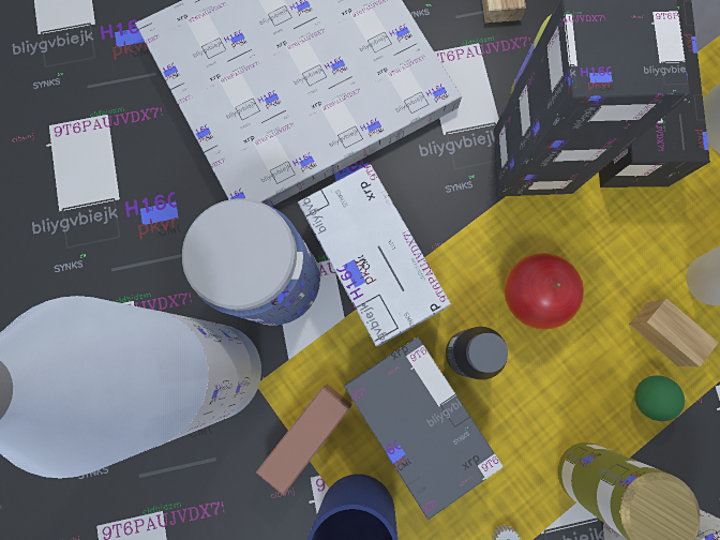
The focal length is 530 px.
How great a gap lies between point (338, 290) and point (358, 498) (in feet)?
0.617

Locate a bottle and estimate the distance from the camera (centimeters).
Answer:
(84, 385), 23.4 centimeters

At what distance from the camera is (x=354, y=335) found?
0.498 metres

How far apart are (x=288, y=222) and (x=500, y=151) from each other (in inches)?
9.04

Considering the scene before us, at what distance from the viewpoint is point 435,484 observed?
418 millimetres

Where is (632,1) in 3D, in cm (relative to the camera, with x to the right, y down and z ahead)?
(17.2, -16.9, 32.6)

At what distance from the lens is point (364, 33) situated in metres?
0.521

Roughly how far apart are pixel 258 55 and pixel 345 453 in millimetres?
387

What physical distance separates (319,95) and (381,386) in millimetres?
280

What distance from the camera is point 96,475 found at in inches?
19.15

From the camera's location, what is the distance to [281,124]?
50.8 cm

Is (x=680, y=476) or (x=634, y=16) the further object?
(x=680, y=476)

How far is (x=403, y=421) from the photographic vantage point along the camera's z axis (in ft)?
1.399

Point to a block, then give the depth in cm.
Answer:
(303,438), 44.4 cm

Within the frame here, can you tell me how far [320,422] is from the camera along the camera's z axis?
44.6cm

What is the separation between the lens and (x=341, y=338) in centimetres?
49.8

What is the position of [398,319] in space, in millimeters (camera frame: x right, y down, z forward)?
(31, 40, 426)

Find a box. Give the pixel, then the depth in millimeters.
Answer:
(589, 92), 317 millimeters

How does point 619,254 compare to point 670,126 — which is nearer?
point 670,126
